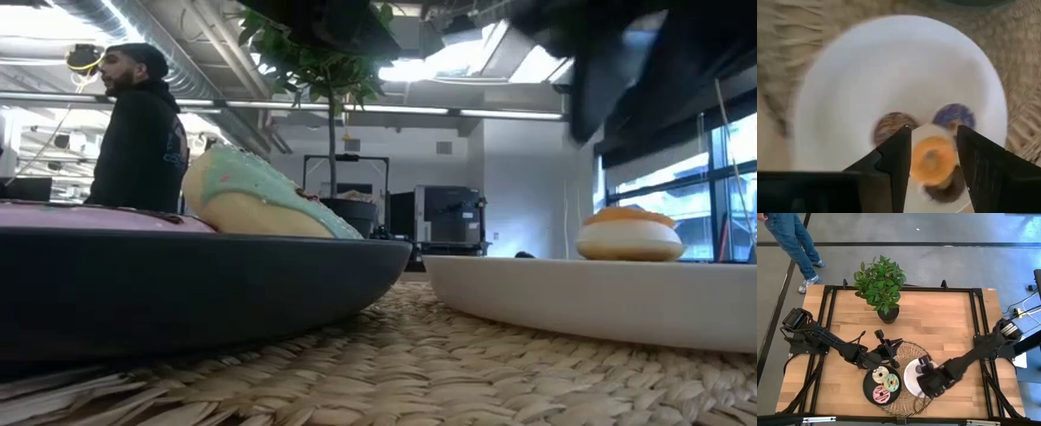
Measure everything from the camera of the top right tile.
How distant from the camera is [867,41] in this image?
17.0 cm

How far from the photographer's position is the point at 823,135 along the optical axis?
17.6cm

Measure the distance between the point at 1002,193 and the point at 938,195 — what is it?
129 millimetres

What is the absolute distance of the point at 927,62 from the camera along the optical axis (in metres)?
0.189

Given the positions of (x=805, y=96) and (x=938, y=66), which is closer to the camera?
(x=805, y=96)

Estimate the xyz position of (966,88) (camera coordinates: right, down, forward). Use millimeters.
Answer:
(69, -18, 188)

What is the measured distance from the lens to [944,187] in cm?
17.5

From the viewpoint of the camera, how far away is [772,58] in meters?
0.175

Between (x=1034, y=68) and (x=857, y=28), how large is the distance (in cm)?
20.5

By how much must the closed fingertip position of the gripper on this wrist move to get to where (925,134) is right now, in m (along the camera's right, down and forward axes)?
(0.001, 0.005, 0.049)

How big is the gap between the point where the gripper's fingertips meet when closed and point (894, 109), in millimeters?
85

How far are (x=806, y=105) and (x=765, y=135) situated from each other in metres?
0.050

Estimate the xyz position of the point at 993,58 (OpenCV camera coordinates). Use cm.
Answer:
(10.7, -5.5, 20.7)

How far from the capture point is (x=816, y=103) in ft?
0.561

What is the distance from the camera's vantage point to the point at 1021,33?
0.210 m

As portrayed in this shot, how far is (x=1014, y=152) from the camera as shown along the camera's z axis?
21.9cm

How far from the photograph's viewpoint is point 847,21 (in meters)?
0.179

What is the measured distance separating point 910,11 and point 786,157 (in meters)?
0.182

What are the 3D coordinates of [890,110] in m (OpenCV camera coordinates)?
(-0.008, 0.004, 0.187)

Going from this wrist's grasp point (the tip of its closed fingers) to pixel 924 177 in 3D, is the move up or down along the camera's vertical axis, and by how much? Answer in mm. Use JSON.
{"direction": "down", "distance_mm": 39}

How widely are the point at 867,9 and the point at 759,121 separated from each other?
13.9 centimetres

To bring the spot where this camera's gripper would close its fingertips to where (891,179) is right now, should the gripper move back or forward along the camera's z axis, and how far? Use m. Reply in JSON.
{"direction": "back", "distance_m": 0.049}

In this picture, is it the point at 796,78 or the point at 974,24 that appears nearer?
the point at 796,78

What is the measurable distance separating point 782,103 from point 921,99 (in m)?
0.125

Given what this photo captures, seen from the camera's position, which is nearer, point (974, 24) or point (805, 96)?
point (805, 96)
